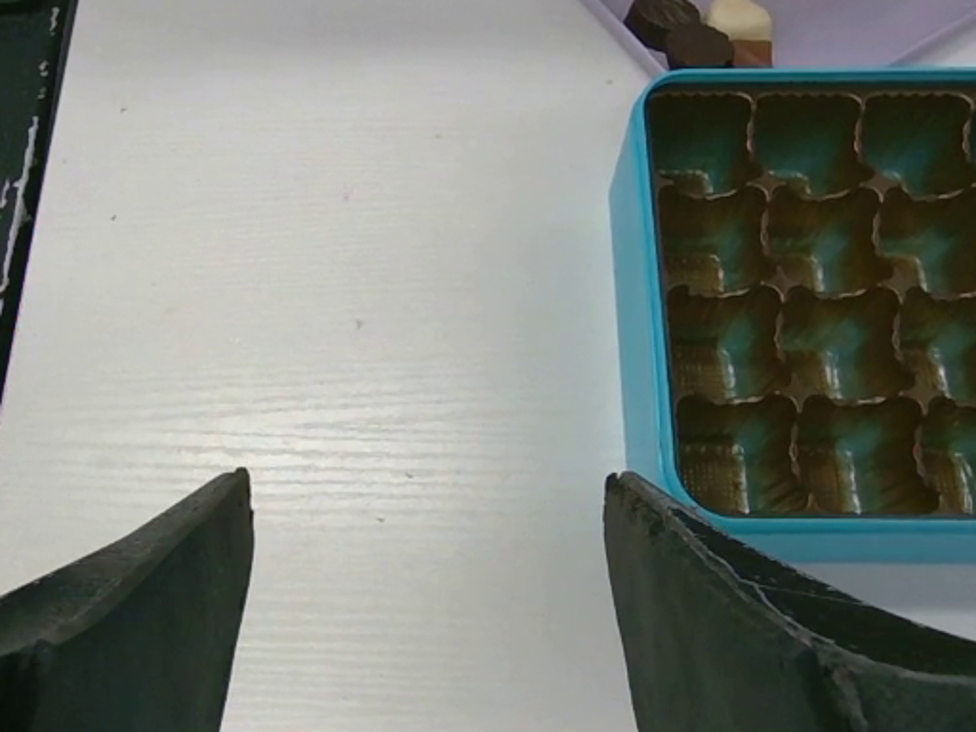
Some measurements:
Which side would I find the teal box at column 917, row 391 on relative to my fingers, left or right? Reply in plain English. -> Compared with the jaws, the teal box at column 917, row 391 is off to the right.
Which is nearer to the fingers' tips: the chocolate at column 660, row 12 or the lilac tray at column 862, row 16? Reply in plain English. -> The jaws are nearer to one of the chocolate at column 660, row 12 and the lilac tray at column 862, row 16, namely the chocolate.
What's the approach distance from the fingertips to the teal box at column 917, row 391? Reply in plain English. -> Ignoring sideways offset, the teal box at column 917, row 391 is ahead of the fingertips along the tool axis by 10.2 centimetres.
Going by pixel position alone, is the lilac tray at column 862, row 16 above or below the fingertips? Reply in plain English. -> The lilac tray at column 862, row 16 appears above the fingertips in the picture.
